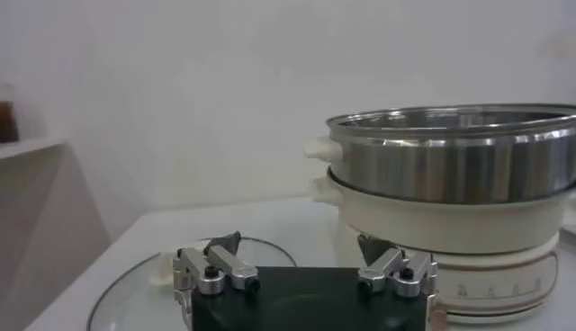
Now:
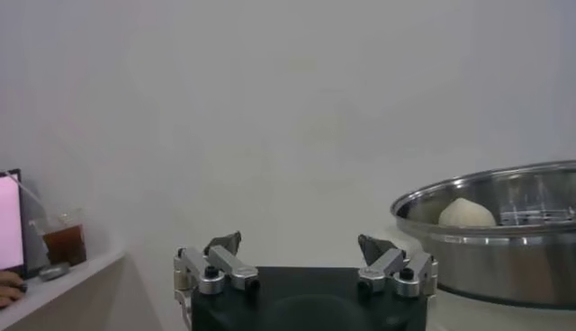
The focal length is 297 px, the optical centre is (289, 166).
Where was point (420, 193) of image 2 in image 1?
[360, 117]
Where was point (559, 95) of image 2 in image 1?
[511, 57]
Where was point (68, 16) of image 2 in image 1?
out of view
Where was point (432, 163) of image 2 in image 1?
[383, 100]
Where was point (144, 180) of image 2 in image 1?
[88, 66]
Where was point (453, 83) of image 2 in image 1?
[420, 23]
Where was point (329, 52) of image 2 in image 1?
out of view
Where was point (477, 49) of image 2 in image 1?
out of view
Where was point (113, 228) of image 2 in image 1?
[51, 114]
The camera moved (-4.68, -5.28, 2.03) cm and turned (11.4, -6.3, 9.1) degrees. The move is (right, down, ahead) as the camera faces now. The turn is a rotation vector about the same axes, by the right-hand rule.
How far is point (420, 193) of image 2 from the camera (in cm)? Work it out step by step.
Match in image 1: (360, 117)
Lens distortion: small
With the camera's turn undone = (360, 117) rotated by (-11.4, 6.3, -9.1) degrees = (390, 162)
Parallax in y = 162 − 193 = -31 px
Pixels from centre = 162 − 166 = -4 px
Depth = (focal length × move down − pixels from centre × move ahead) ÷ parallax = (297 × (-5.28) − (-4) × 2.03) ÷ (-31) = (-1568.16 − (-8.12)) ÷ (-31) = -1560.04 ÷ (-31) = 50.3 cm
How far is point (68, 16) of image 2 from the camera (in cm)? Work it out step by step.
Match in image 1: out of view, so can't triangulate
Depth ≈ 72.2 cm
